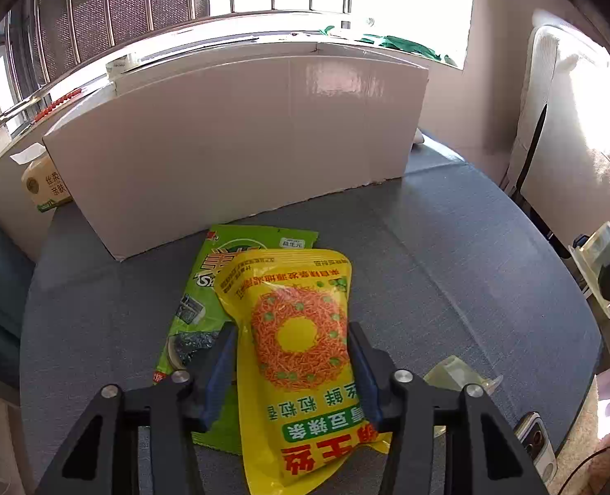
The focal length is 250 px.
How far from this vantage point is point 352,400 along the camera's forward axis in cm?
9.1

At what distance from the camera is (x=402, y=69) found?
14.9 cm

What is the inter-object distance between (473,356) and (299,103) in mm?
200

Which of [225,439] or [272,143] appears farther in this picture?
[272,143]

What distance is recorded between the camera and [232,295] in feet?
0.415

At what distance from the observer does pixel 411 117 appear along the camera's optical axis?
0.626ft

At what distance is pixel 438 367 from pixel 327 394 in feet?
0.184

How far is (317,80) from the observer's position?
13.6cm

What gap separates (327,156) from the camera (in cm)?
18.8

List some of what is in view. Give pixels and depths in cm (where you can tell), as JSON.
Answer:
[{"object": "green snack bag", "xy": [211, 274], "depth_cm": 14.5}, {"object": "yellow snack bag", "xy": [297, 347], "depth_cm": 10.4}, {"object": "white chair", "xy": [564, 114]}, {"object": "tissue box", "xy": [45, 188]}]

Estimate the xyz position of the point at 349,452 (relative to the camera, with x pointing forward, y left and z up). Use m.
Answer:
(0.081, -0.021, -0.087)

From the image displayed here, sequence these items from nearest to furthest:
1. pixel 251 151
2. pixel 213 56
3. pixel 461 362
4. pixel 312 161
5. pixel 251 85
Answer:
pixel 461 362, pixel 251 85, pixel 251 151, pixel 312 161, pixel 213 56

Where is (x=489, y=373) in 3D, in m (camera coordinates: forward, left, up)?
(0.119, -0.125, -0.081)

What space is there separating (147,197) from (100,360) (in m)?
0.116

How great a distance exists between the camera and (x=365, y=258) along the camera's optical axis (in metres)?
0.176

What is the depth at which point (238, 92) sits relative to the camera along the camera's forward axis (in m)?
0.121

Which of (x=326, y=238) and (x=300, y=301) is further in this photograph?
(x=326, y=238)

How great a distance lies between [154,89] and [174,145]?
1.53 inches
